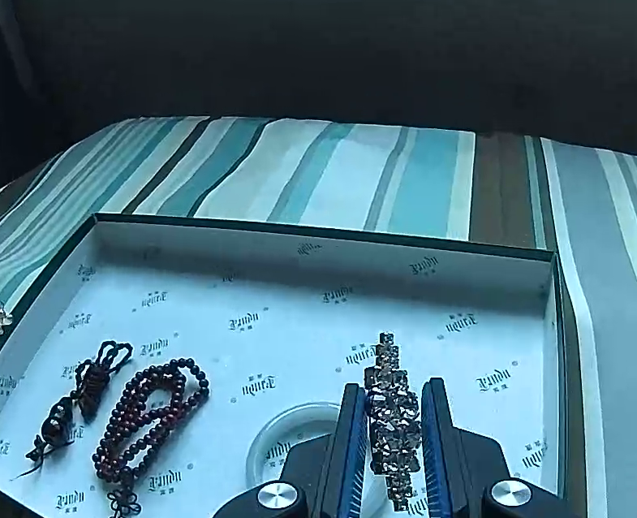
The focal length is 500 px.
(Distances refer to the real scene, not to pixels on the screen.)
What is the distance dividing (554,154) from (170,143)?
409 mm

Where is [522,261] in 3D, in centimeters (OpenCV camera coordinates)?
(11.5, 0.1, 26.5)

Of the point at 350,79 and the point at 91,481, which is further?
the point at 350,79

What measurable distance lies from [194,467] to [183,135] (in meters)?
0.409

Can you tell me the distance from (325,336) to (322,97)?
1.795 ft

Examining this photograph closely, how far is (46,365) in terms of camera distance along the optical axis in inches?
11.59

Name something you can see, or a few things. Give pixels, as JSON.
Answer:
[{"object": "crystal bracelet", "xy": [393, 419]}]

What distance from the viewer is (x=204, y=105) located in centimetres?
81.2

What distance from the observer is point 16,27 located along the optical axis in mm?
760

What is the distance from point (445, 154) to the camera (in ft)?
1.419

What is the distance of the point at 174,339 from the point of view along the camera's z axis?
0.297 meters

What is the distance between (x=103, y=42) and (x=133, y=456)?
2.597ft

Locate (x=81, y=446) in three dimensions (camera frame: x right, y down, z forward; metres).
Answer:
(-0.139, 0.103, 0.247)

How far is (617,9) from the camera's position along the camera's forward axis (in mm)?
507

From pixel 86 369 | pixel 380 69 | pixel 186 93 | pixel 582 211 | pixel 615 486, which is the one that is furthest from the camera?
pixel 186 93

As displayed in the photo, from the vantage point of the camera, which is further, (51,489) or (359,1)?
(359,1)

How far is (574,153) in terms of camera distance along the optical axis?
1.389ft

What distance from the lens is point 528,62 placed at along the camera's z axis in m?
0.607
